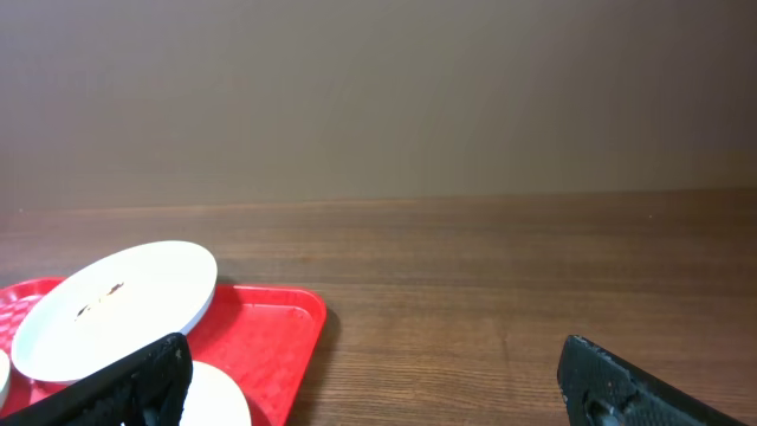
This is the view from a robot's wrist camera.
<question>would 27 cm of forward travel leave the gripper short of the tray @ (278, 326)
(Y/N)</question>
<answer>N</answer>
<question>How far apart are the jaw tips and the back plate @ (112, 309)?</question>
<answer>42.1 cm</answer>
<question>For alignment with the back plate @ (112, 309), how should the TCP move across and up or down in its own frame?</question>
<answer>left: 28.0 cm, then down: 19.1 cm</answer>
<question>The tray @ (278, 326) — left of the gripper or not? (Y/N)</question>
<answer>Y</answer>
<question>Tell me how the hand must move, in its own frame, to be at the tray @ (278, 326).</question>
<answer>left: 9.4 cm, then down: 18.2 cm, then forward: 21.7 cm</answer>
